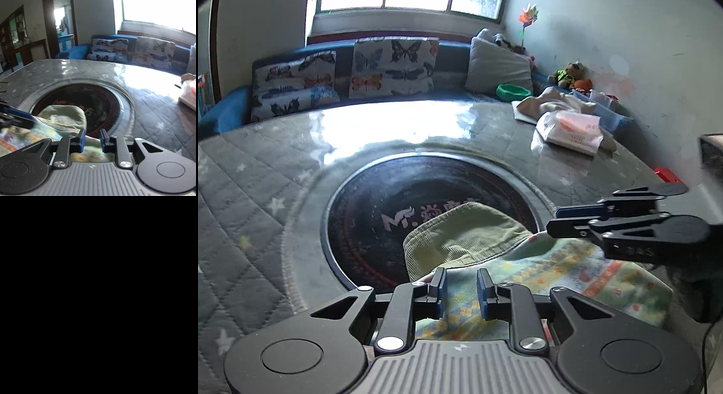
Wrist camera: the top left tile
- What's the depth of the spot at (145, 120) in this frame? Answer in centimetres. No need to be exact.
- 24 cm
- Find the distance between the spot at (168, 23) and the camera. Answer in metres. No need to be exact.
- 1.87 m
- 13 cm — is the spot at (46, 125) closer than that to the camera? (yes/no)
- no
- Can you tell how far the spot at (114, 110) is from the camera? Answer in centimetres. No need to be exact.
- 28 cm
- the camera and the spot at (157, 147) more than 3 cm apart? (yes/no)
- yes
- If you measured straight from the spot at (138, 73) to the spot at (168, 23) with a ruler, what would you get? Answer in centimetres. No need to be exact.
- 272 cm
